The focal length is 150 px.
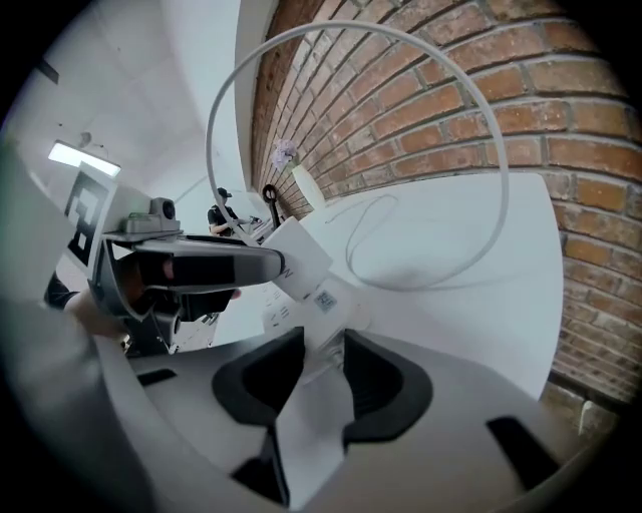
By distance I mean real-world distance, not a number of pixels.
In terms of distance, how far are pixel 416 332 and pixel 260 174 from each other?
77.15 inches

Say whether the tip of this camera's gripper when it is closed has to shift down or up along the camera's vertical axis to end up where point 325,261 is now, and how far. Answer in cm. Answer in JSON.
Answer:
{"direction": "up", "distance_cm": 5.0}

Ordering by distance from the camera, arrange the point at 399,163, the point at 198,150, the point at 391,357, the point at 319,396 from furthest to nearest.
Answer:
the point at 198,150 > the point at 399,163 > the point at 319,396 > the point at 391,357

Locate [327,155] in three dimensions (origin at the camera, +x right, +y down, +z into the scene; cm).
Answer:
(2.1, -41.9, 54.8)

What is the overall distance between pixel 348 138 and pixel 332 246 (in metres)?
0.39

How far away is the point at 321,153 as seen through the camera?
56.3 cm

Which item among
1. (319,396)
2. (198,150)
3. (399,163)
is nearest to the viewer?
(319,396)

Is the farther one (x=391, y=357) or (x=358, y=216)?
(x=358, y=216)

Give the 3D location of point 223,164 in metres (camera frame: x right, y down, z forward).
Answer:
(-1.848, -1.744, 2.252)

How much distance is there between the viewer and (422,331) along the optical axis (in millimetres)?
96

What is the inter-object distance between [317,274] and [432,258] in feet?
0.41

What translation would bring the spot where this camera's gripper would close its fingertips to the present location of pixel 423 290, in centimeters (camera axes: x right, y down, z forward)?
(10.0, -2.4, 1.6)

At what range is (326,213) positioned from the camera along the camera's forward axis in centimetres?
55.7

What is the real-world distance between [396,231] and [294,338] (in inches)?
8.18

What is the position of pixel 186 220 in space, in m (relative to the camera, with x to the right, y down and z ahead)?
(-2.605, -0.714, 2.266)

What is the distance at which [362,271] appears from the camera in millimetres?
194

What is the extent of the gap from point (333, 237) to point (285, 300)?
8.47 inches

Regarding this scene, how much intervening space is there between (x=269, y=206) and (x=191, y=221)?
2.21 metres

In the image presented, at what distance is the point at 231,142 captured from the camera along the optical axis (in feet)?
3.25

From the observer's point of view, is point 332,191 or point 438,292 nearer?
point 438,292

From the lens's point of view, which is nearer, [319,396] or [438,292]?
[319,396]

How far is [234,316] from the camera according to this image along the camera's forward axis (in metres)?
0.29

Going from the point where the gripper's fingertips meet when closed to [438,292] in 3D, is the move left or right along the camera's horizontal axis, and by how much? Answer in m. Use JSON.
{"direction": "right", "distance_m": 0.109}

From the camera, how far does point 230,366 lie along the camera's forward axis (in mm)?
51

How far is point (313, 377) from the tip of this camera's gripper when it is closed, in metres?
0.05

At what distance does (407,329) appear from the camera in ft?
0.34

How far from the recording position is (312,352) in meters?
0.11
